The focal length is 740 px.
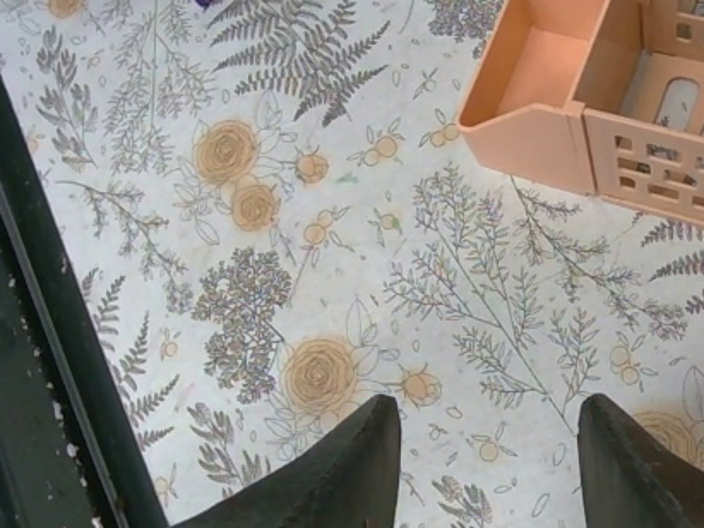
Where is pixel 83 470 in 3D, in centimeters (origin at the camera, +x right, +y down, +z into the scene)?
(-14.4, 11.4, 42.9)

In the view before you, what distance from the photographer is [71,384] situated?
451 mm

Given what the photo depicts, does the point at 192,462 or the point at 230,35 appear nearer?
the point at 192,462

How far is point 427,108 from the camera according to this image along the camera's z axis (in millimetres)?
410

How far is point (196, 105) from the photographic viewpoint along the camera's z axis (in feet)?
1.543

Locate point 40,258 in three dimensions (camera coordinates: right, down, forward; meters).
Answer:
(-0.183, -0.002, 0.488)

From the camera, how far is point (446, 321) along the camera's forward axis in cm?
37.1

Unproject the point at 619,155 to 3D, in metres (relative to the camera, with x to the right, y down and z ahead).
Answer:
(0.112, -0.046, 0.301)

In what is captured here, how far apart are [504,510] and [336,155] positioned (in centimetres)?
21.1

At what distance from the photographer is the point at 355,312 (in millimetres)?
392

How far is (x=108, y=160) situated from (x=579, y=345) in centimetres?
30.5

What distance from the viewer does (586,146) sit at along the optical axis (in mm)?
303

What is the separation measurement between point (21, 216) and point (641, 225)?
376 millimetres

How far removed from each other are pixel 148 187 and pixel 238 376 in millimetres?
132

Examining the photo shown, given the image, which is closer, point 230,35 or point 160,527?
point 160,527

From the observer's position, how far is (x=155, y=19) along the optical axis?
0.502 m

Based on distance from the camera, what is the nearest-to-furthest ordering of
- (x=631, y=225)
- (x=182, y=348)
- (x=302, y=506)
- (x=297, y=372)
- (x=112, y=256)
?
(x=302, y=506)
(x=631, y=225)
(x=297, y=372)
(x=182, y=348)
(x=112, y=256)

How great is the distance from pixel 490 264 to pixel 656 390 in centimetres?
10.3

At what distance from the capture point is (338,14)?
450 mm

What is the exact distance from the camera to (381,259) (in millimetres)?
395

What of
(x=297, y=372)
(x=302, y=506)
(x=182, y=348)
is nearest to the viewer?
(x=302, y=506)

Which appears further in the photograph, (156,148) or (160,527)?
(156,148)
